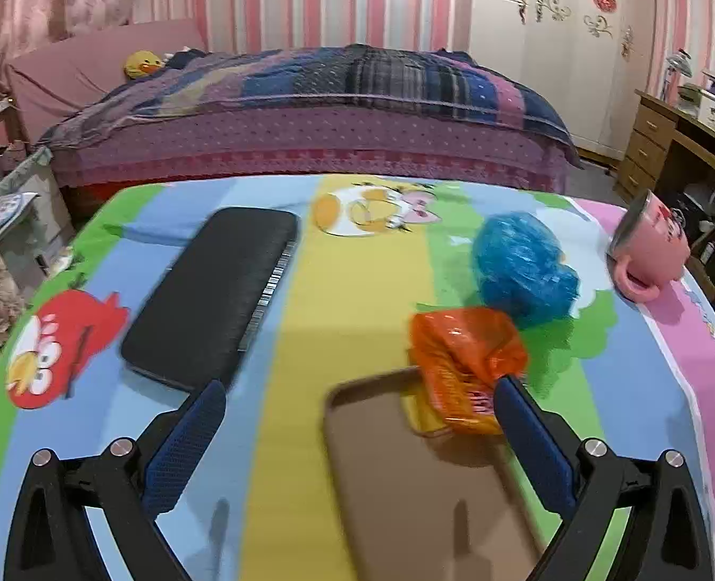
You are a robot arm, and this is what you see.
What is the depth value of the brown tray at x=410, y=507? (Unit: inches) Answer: 4.7 inches.
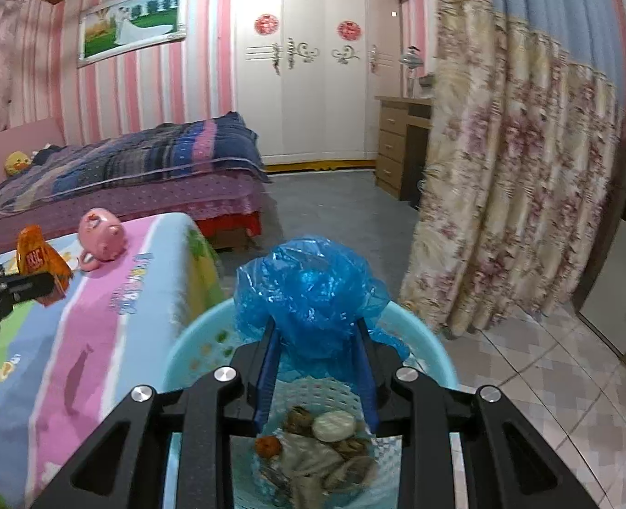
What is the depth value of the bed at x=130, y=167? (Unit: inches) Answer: 38.3 inches.
